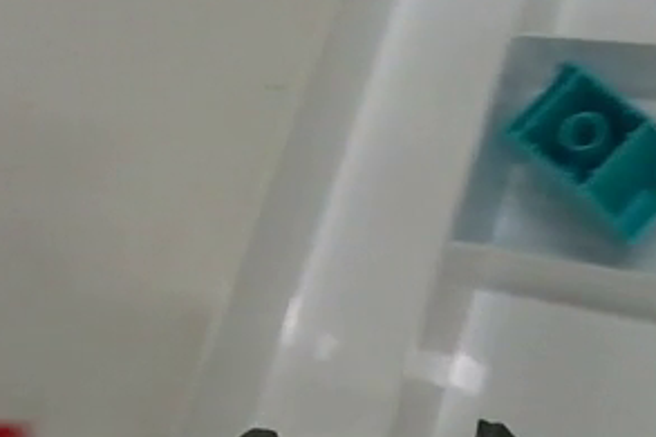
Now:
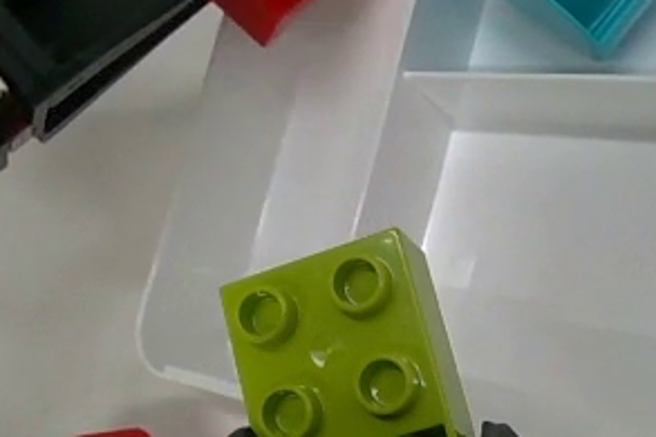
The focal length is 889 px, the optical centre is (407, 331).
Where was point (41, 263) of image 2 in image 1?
[28, 357]
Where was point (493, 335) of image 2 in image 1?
out of view
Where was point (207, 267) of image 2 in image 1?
[232, 389]
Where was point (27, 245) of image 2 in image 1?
[13, 337]
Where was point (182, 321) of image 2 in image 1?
out of view
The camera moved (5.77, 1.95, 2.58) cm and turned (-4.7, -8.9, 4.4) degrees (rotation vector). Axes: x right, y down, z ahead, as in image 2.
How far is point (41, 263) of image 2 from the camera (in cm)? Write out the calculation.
Same point in image 1: (28, 357)
Lens distortion: small
With the camera's turn undone = (28, 357) rotated by (4.7, 8.9, -4.4) degrees = (182, 307)
Parallax in x = 182 − 41 = 141 px
Pixels from centre = 182 − 407 = -225 px
Depth = (focal length × move right − pixels from centre × move ahead) / parallax = (889 × 5.77 − (-225) × 2.58) / 141 = (5129.53 − (-580.5)) / 141 = 5710.03 / 141 = 40.5 cm
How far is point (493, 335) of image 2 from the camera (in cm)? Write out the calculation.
Same point in image 1: out of view, so can't triangulate
Depth ≈ 26.5 cm
